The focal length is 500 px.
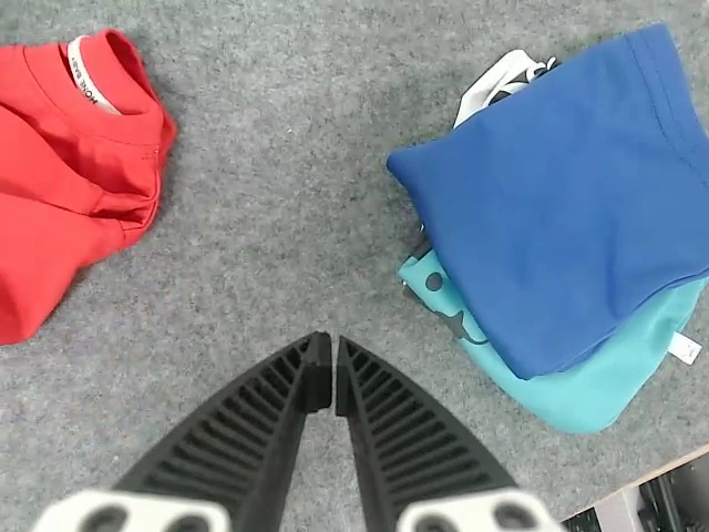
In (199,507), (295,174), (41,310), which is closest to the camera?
(199,507)

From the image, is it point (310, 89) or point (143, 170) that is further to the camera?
point (310, 89)

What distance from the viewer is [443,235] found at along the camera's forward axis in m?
0.260

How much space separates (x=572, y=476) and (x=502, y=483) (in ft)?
0.928

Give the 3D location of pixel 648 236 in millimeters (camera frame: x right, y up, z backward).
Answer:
(148, 16, -262)

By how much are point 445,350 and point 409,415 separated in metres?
0.211

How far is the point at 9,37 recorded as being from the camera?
26.6 cm

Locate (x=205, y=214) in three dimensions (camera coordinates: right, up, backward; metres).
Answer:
(-0.090, 0.029, -0.281)

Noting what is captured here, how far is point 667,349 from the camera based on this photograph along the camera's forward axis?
28.3cm

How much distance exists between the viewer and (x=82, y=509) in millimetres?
69

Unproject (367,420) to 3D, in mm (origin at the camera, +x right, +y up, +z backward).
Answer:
(0, -31, -99)

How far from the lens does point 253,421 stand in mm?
98

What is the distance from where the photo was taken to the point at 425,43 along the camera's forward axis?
317 millimetres

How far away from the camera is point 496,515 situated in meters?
0.074

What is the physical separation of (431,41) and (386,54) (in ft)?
0.105

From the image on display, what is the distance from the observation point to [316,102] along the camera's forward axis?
0.980 ft

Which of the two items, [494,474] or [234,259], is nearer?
[494,474]

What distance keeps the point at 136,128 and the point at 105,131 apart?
1.5 cm

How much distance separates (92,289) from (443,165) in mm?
198

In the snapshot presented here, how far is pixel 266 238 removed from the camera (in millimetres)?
288

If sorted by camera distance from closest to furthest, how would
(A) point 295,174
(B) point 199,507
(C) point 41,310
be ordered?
(B) point 199,507 → (C) point 41,310 → (A) point 295,174

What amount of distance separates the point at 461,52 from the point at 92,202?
23.5cm

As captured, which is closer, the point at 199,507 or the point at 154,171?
the point at 199,507
